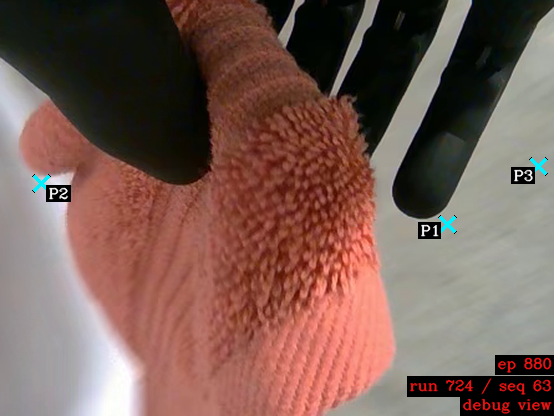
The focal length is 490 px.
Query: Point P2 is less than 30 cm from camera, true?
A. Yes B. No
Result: B. No
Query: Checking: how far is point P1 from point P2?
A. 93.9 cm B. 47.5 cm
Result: B. 47.5 cm
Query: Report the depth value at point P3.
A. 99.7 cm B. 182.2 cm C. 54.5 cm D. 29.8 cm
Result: C. 54.5 cm
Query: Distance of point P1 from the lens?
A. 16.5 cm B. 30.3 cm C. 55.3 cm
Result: C. 55.3 cm
